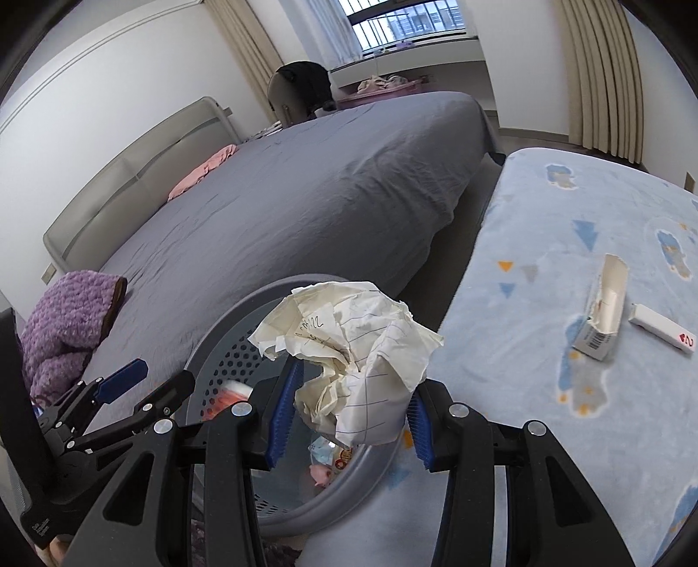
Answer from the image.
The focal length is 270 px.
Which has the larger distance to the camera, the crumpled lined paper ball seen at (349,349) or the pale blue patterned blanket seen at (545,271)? pale blue patterned blanket
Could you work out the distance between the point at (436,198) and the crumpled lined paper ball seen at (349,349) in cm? 59.9
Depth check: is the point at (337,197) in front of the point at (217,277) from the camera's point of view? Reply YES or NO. NO.
